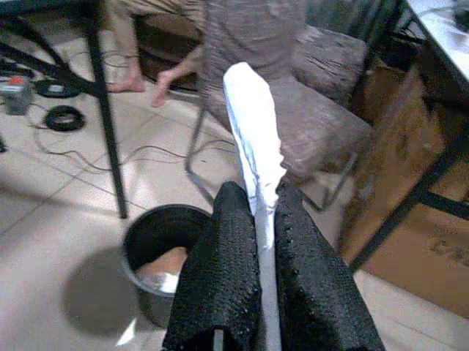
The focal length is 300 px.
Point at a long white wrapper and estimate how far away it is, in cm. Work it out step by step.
Pixel: (250, 100)
Endpoints: (246, 63), (280, 334)
Size in the image = √((280 − 246)² + (334 − 63)²) = 273 px
Physical size ≈ 7.5 cm
Distance = focal length × physical size ÷ size in the image = 300 × 7.5 ÷ 273 = 8.2 cm
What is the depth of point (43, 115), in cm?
126.9
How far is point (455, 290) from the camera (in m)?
0.858
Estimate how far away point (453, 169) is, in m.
0.614
